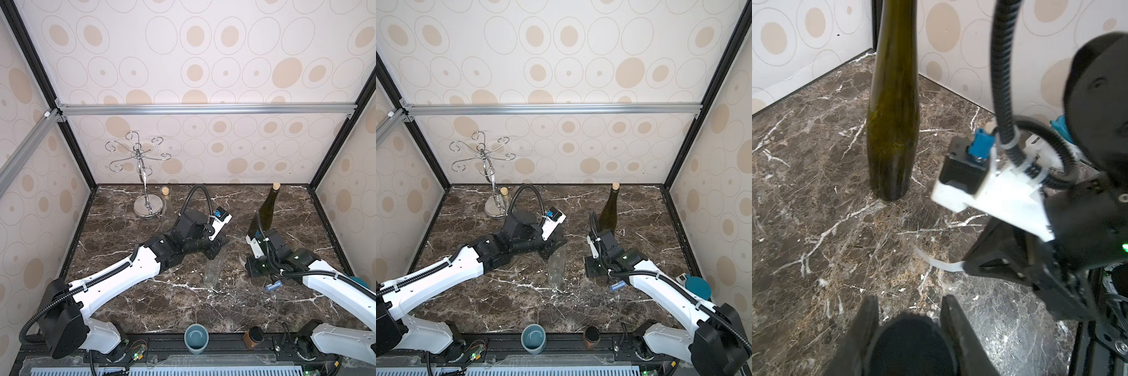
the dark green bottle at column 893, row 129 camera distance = 10.0 in
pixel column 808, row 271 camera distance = 11.5 in
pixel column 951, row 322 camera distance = 3.0 in
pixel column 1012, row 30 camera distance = 3.6 in
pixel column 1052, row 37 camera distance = 19.2 in
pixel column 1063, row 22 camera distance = 18.2 in
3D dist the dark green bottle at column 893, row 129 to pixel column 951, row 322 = 8.7 in
